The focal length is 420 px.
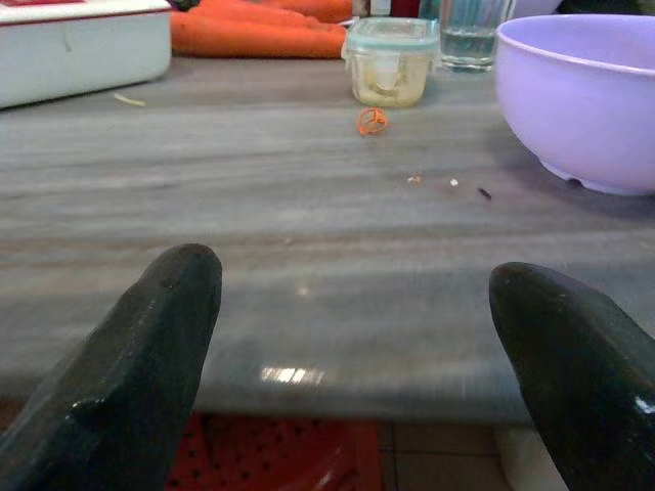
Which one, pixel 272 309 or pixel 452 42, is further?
pixel 452 42

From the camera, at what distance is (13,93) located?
0.942 ft

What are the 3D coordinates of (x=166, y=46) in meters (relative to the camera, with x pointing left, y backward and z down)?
(0.137, -0.344, -0.164)

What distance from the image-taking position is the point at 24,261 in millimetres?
157

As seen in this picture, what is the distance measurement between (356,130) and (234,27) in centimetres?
23.7

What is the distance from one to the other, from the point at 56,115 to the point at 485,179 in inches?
10.90

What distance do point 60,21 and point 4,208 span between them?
0.173m

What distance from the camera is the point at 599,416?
0.210ft

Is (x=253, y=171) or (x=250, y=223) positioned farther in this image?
(x=253, y=171)

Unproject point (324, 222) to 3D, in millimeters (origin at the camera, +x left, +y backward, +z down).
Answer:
(3, -179, -9)

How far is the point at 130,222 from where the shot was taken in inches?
6.98

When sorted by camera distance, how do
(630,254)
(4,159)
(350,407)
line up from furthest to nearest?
1. (4,159)
2. (630,254)
3. (350,407)

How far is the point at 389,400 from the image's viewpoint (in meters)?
0.115

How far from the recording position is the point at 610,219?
18.1cm

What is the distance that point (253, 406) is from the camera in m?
0.116

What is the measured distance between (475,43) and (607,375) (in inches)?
15.05

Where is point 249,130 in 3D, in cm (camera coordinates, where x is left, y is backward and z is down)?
(5.1, -26.0, -7.1)

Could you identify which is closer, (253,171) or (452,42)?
(253,171)

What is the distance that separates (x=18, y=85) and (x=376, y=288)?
29.9 centimetres

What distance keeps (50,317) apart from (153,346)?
0.096m

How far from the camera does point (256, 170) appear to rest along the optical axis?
0.710 ft

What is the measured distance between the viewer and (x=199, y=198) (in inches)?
7.62

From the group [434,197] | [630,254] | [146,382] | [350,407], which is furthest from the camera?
[434,197]
